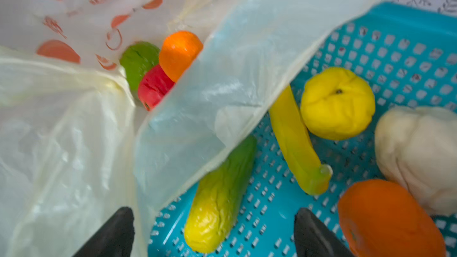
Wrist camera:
If this photo were flipped upside down, would the green ball at 139,64 appear below the yellow round fruit at 336,104?

yes

Is it wrong to say the banana isn't to the right of the red ball at 154,88?

yes

Turning the photo upside down by spinning it 180 degrees, on which side would the green ball at 139,64 appear, right or left?

right

Suppose someone mistakenly exchanged the positions of the banana and the red ball at 154,88. Would the banana end up on the right or left of the red ball at 154,88 from this camera's view?

left

Would moving the orange at 178,53 rightward in the camera view bring it horizontally closer to the yellow round fruit at 336,104?

yes

Is a leftward sweep from the image centre the one that risks meeting the yellow round fruit at 336,104?

no

